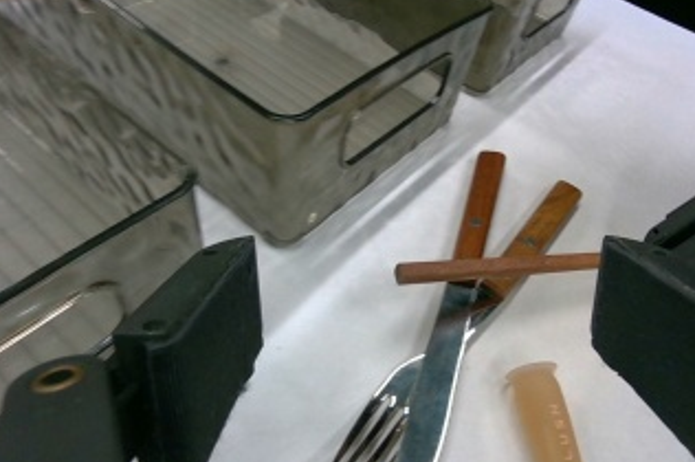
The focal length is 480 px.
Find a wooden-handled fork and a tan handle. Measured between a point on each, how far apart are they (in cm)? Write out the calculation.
Wooden-handled fork: pixel (372, 438), depth ≈ 17.5 cm
Tan handle: pixel (548, 430), depth ≈ 17.5 cm
Difference in the image plane ≈ 6.5 cm
Depth difference = 17.5 - 17.5 = 0.0 cm
Straight-line distance = √(difference in the image plane² + depth difference²) = √(6.5² + 0.0²) = 6.5 cm
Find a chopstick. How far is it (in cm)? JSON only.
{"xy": [506, 267], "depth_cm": 20.8}
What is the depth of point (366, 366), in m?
0.193
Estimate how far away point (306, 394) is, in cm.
18.2
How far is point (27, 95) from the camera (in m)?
0.201
